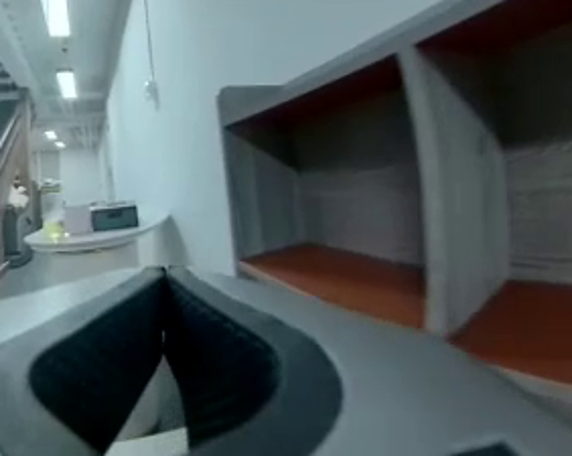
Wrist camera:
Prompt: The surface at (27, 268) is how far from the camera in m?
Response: 2.6 m or so.

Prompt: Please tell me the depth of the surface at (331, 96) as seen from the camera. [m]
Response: The camera is 0.3 m from the surface at (331, 96).

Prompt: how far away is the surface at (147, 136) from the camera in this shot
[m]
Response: The surface at (147, 136) sits about 1.6 m away.

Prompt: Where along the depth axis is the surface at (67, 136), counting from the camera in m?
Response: Approximately 3.5 m.

